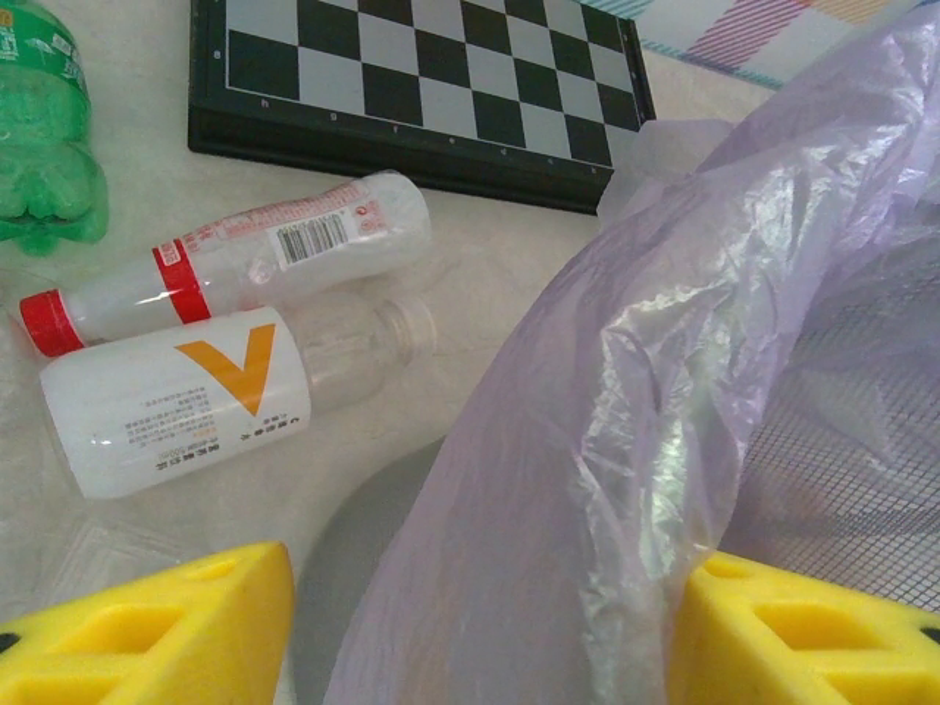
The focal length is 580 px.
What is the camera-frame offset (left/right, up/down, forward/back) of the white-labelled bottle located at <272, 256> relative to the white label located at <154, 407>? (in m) 0.031 m right, 0.071 m up and 0.054 m forward
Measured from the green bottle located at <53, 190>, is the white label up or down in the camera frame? down
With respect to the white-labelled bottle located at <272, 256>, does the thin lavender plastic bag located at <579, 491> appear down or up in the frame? down
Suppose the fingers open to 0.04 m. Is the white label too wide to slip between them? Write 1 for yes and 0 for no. 1
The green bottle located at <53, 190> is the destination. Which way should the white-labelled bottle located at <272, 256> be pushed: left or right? left
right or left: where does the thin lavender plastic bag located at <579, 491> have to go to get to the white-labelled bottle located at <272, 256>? left
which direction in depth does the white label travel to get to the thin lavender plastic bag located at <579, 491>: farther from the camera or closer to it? closer
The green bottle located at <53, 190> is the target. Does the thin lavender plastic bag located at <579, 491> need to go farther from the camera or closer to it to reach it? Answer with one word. farther
